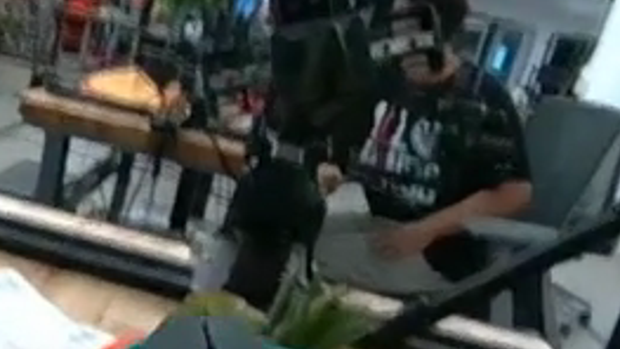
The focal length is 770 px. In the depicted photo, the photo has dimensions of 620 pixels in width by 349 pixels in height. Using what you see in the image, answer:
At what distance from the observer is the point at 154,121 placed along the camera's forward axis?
178.9 centimetres

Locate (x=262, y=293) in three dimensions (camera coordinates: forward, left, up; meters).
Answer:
(0.749, 0.047, -0.116)

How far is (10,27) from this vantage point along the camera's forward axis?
16.546 feet

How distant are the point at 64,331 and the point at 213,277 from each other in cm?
21.9

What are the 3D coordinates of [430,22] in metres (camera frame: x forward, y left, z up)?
(0.627, -0.088, 0.116)

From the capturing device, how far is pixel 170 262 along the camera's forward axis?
2.664ft

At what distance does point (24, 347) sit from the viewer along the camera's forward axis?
517 mm

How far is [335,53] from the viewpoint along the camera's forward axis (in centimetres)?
59.4

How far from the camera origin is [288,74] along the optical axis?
2.022 ft

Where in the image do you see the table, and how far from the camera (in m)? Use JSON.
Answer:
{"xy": [199, 149], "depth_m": 1.753}

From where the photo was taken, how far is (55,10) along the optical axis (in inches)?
189.72

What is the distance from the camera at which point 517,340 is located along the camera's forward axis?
91.9 cm
